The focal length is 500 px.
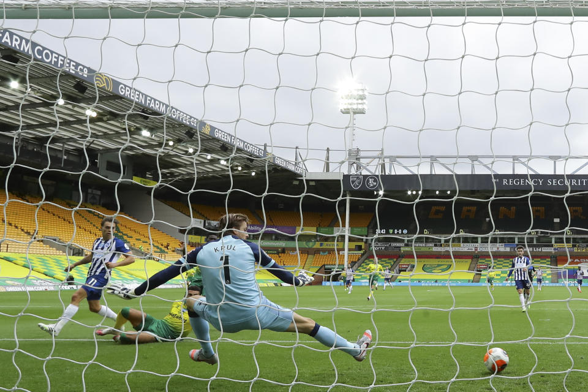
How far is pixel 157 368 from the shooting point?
4375mm

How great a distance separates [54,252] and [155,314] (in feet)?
41.3

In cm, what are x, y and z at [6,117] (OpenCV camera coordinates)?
(-1087, -298, 1872)

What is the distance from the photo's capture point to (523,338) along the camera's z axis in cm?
645

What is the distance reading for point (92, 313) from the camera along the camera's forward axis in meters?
8.99

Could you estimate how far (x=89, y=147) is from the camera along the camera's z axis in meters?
22.9

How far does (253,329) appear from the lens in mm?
3609

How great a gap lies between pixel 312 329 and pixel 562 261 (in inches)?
1292

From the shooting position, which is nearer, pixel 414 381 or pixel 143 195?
pixel 414 381

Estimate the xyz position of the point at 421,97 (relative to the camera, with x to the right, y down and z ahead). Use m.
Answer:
(1.03, -0.80, 3.98)

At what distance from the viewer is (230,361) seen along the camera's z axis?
187 inches

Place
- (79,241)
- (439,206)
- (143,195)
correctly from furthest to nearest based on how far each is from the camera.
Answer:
1. (439,206)
2. (143,195)
3. (79,241)

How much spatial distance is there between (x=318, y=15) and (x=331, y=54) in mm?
329

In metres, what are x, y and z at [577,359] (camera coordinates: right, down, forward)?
(2.72, 1.57, 4.75)

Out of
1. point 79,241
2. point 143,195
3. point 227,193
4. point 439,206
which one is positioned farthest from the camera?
point 439,206

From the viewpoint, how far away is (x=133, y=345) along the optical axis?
5379mm

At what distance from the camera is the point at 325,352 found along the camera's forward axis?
5.15 meters

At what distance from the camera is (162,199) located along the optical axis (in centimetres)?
3064

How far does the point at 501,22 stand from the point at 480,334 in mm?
4404

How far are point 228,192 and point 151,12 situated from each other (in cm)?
184

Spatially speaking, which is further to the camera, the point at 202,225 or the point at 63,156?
the point at 202,225

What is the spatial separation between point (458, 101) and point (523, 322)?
575cm
